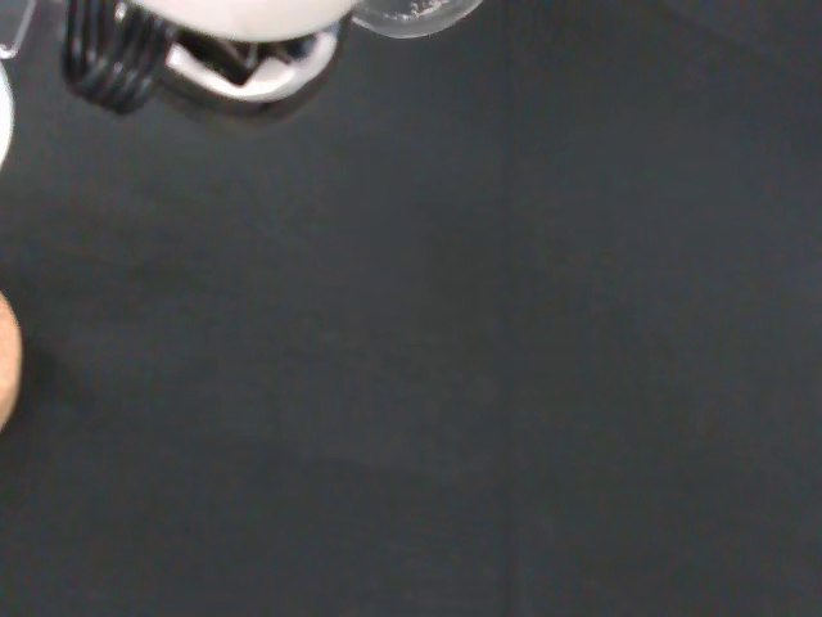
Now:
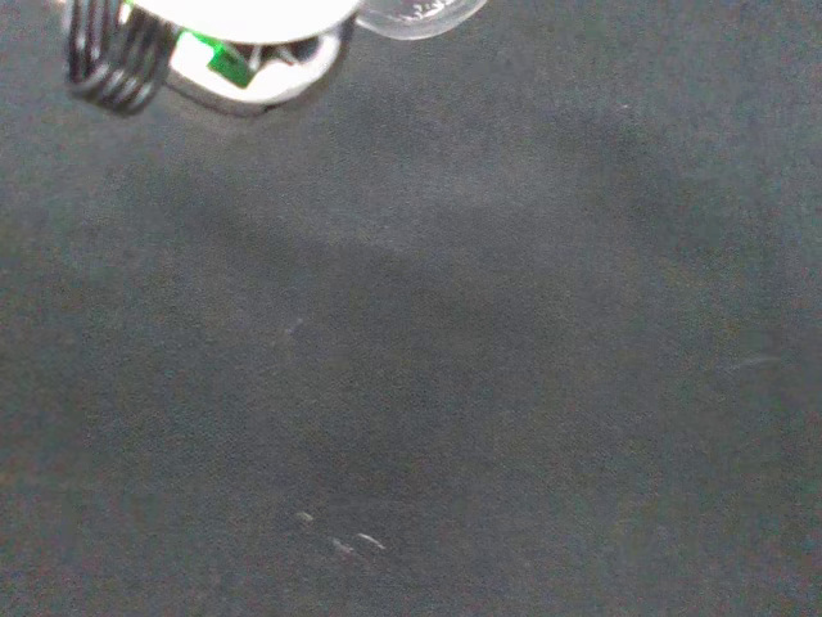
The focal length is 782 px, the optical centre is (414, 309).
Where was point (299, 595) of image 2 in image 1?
[305, 347]
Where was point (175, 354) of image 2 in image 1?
[251, 240]
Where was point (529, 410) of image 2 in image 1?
[405, 292]
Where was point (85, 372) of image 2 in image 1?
[212, 241]
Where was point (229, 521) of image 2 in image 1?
[275, 313]
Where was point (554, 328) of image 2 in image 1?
[417, 260]
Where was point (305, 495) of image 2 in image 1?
[308, 308]
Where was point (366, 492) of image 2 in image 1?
[334, 312]
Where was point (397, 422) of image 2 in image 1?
[348, 286]
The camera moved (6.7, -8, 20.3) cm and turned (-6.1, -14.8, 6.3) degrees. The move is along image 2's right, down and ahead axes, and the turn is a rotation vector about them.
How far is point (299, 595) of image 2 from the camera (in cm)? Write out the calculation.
Same point in image 1: (305, 347)
Lens distortion: small
Corrected for the turn = (305, 347) rotated by (6.1, 14.8, -6.3) degrees = (508, 264)
Shift in y = 264 - 595 = -331 px
Pixels from centre = 264 - 309 = -45 px
Depth = (focal length · move down - pixels from centre · move ahead) / shift = (782 · (-8) - (-45) · 20.3) / (-331) = (-6256 - (-913.5)) / (-331) = -5342.5 / (-331) = 16.1 cm
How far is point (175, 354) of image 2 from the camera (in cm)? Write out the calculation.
Same point in image 1: (251, 240)
Lens distortion: small
Corrected for the turn = (251, 240) rotated by (6.1, 14.8, -6.3) degrees = (443, 164)
Shift in x = 443 - 175 = 268 px
Pixels from centre = 443 - 414 = 29 px
Depth = (focal length · move right - pixels from centre · move ahead) / shift = (782 · 6.7 - 29 · 20.3) / 268 = (5239.4 - 588.7) / 268 = 4650.7 / 268 = 17.4 cm
